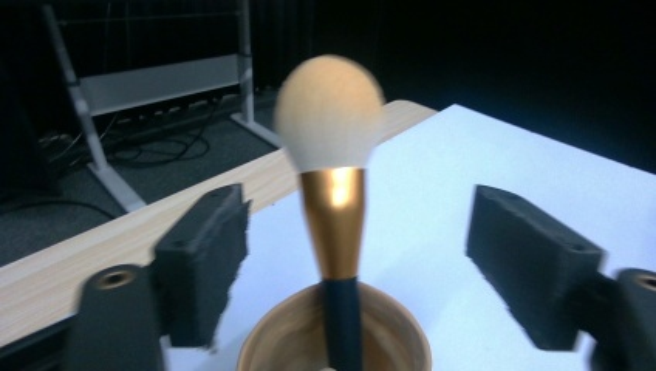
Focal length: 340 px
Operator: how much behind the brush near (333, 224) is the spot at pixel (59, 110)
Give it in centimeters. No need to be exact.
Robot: 130
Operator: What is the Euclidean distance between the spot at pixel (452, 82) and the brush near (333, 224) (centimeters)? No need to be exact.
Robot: 107
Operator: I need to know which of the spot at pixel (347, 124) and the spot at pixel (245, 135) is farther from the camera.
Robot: spot at pixel (245, 135)
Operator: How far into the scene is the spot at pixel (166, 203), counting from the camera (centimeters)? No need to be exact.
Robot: 34
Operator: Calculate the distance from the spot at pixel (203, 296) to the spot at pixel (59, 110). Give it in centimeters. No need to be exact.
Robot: 181
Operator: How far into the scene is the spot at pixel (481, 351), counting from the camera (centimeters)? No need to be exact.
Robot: 22
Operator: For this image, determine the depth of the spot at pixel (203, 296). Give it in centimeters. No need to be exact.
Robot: 7
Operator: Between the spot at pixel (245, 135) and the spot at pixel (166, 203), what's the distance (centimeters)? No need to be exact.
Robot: 157
